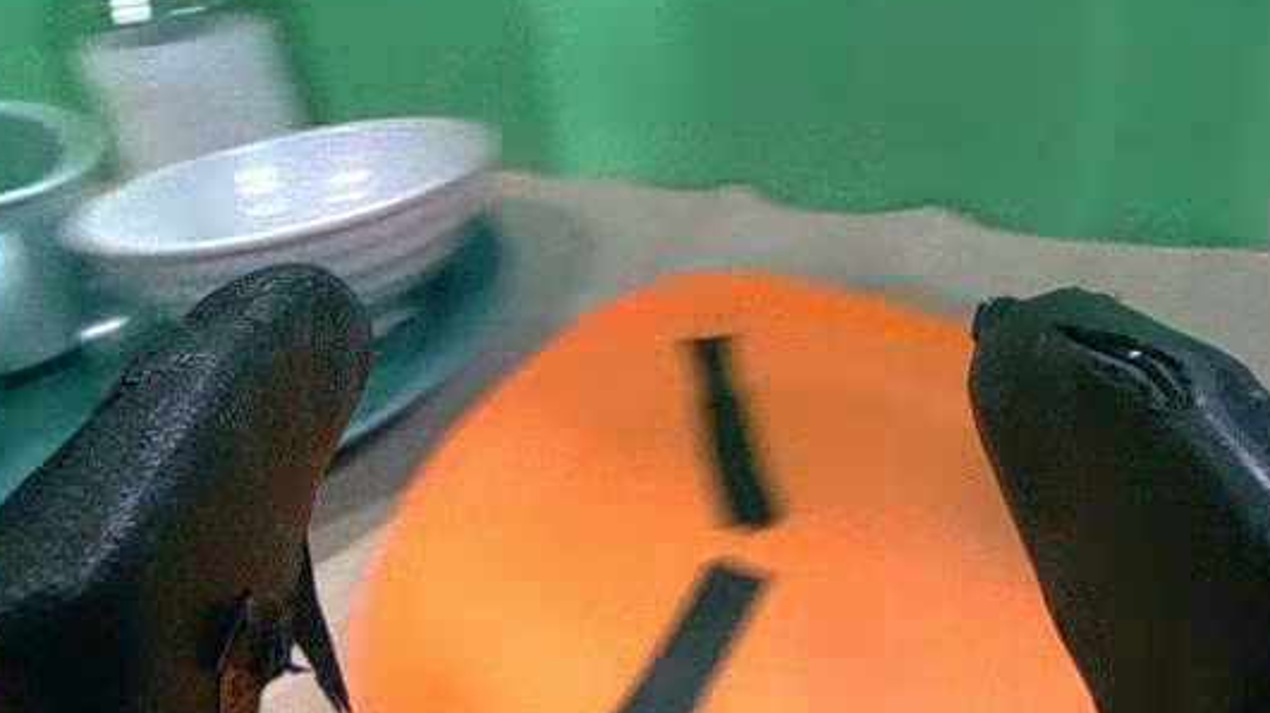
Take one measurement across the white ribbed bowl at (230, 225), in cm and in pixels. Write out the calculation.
True size ≈ 13.1 cm
Opposite edges: (60, 233), (474, 214)
Apparent size = √((474 - 60)² + (233 - 214)²) = 414 px
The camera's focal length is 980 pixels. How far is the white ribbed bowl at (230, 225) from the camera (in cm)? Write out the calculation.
Depth = focal length · true size / apparent size = 980 · 13.1 / 414 = 31.0 cm
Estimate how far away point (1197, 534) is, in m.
0.07
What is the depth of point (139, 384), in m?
0.07
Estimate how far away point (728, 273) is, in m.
0.38
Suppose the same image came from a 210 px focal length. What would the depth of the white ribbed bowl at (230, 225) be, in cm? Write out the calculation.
Depth = focal length · true size / apparent size = 210 · 13.1 / 414 = 6.6 cm
